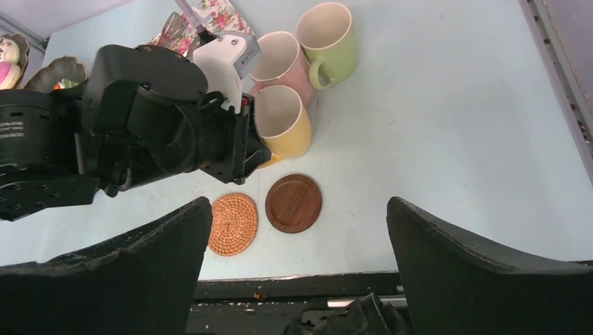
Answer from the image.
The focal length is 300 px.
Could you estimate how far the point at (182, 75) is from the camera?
Around 21.3 cm.
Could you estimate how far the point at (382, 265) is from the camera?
Around 39.1 cm.
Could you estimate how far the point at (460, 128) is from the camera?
Around 41.4 cm.
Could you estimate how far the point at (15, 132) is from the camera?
Around 18.8 cm.
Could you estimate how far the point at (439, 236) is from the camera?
Around 9.3 cm.
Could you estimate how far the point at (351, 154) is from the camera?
Around 45.3 cm.
